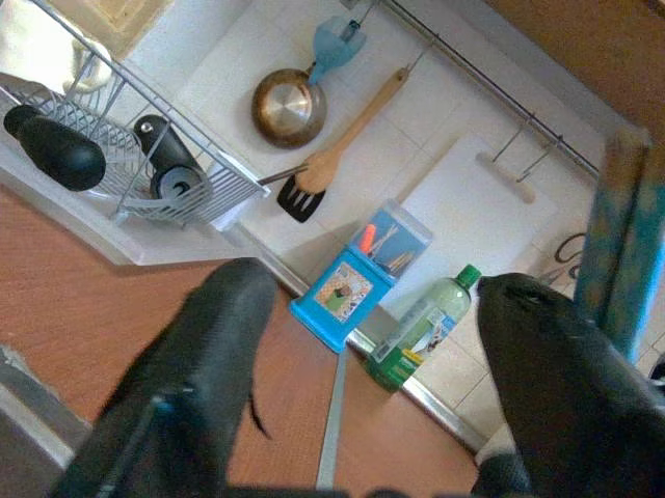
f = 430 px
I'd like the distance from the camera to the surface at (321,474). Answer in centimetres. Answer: Around 31.3 cm.
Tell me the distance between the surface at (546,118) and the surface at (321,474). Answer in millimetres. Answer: Around 711 mm.
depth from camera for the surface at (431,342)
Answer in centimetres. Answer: Around 70.6 cm.
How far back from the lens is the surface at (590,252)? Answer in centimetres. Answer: Around 7.8 cm.
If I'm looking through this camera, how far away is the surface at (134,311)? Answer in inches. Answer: Around 12.2 in.
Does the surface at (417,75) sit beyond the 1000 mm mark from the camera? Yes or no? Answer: No.
